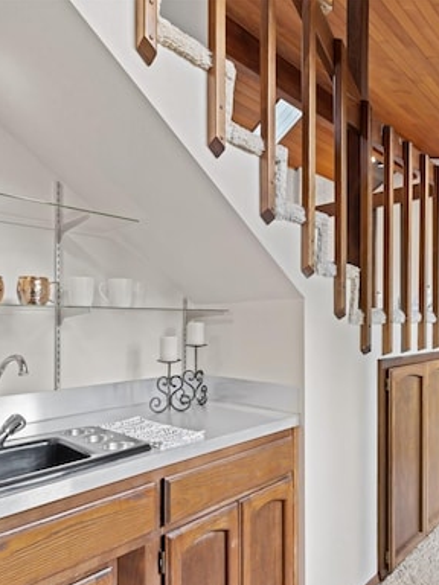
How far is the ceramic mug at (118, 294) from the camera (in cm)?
189.3
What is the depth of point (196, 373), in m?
2.182
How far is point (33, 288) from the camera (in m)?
1.632
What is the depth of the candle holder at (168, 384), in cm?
213.1
